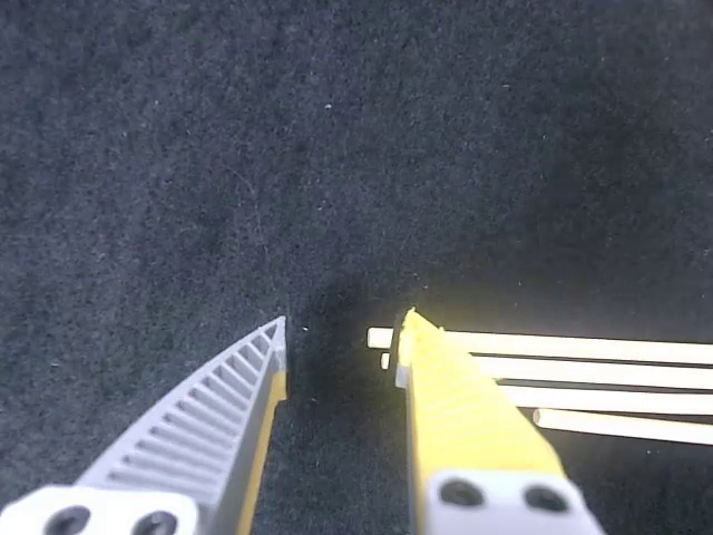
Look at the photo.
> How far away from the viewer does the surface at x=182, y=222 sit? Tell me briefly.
The camera sees the surface at x=182, y=222 at a depth of 0.139 m.
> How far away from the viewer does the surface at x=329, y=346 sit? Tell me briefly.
The camera sees the surface at x=329, y=346 at a depth of 0.143 m.
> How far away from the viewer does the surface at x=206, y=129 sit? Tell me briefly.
The camera sees the surface at x=206, y=129 at a depth of 0.138 m.
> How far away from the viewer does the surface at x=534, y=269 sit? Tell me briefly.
The camera sees the surface at x=534, y=269 at a depth of 0.147 m.
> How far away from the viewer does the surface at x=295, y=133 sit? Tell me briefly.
The camera sees the surface at x=295, y=133 at a depth of 0.140 m.
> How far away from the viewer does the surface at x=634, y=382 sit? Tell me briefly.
The camera sees the surface at x=634, y=382 at a depth of 0.149 m.
